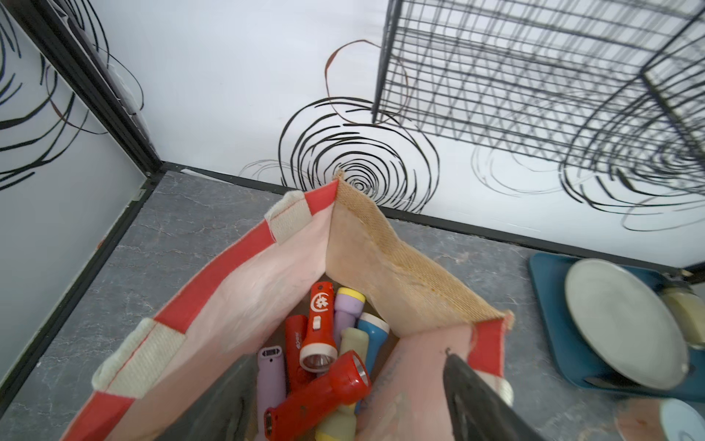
> A scanner reads this picture one horizontal line at a time, beginning with the bottom line. Which of the white lid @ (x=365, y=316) or the red flashlight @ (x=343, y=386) does it reach first?
the red flashlight
> With scissors working up from the picture's bottom, which of the white lid or the red flashlight do they reach first?
the red flashlight
